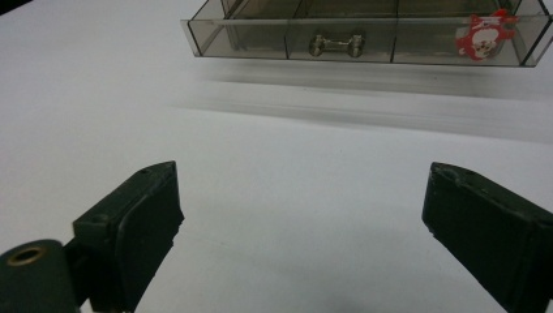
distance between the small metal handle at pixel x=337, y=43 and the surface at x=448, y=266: 14.0 cm
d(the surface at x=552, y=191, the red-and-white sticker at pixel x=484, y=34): 9.1 cm
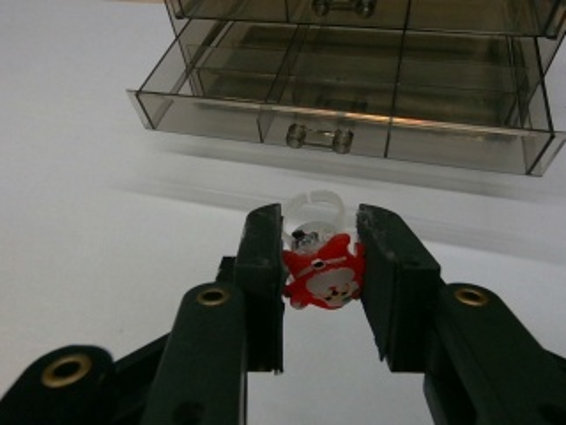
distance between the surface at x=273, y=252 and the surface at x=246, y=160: 19.2 cm
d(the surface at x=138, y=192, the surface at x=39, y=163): 9.0 cm
